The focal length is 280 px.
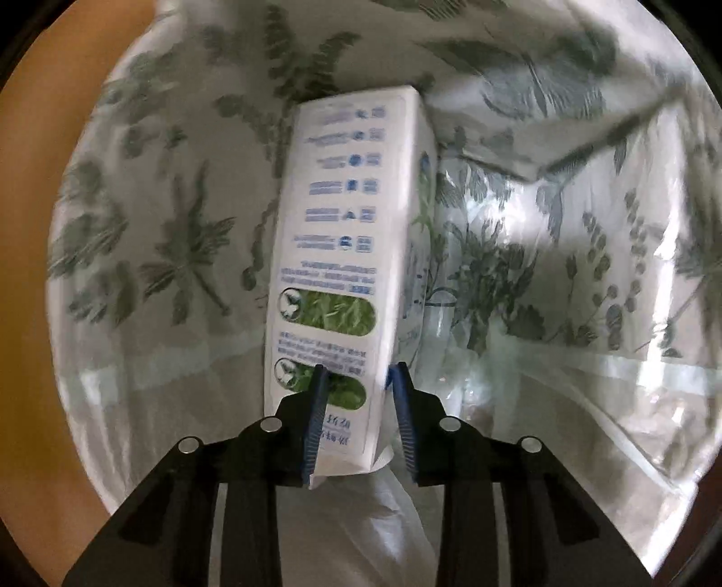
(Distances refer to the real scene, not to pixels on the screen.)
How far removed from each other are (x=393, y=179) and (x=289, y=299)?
63 millimetres

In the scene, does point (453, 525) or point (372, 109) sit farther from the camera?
point (372, 109)

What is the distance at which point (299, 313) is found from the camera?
113mm

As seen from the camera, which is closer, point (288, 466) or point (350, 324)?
point (288, 466)

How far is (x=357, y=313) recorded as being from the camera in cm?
10.4

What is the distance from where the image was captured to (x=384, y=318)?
0.10 m

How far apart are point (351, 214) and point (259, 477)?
0.299 feet

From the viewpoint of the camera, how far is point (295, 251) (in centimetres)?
11.2

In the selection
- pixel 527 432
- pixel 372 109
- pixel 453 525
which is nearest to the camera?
pixel 453 525

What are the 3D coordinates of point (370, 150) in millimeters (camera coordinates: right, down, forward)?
(5, -60, 98)

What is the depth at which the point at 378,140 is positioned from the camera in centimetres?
9.6

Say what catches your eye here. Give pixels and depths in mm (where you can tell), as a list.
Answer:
- bag (181,226)
- white carton (348,271): 104 mm

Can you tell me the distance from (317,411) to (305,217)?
0.07 meters

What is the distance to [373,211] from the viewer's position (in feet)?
0.32

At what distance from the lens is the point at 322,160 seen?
0.340ft

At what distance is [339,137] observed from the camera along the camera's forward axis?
3.96 inches

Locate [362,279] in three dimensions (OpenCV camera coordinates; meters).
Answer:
(0.002, -0.009, 0.102)

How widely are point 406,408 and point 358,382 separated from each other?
0.086 feet
